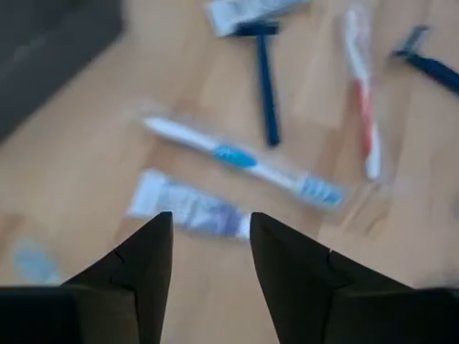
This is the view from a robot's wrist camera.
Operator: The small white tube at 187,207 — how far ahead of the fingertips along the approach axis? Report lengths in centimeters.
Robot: 11.0 cm
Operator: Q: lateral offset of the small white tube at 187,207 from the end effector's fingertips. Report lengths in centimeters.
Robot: left by 0.8 cm
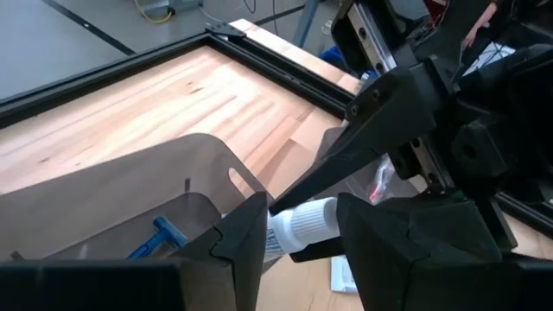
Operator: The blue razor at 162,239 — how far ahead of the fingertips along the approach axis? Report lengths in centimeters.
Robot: 11.4 cm
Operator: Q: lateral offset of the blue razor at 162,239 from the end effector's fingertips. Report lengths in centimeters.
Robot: left by 11.6 cm
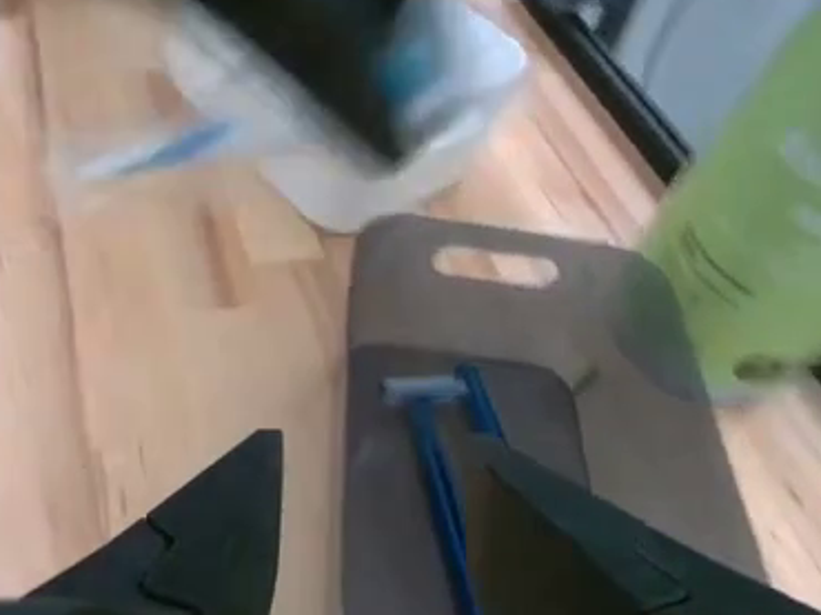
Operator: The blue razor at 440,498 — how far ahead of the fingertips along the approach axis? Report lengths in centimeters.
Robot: 17.4 cm
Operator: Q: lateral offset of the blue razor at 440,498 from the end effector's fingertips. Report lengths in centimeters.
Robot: right by 4.3 cm
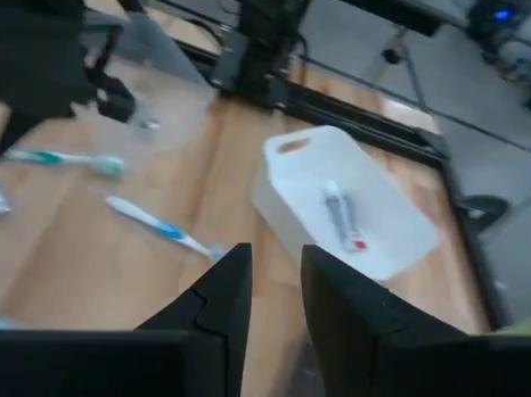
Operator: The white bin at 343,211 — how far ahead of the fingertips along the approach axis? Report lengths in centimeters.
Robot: 34.4 cm
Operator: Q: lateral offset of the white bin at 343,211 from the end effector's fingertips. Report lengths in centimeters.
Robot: right by 11.1 cm
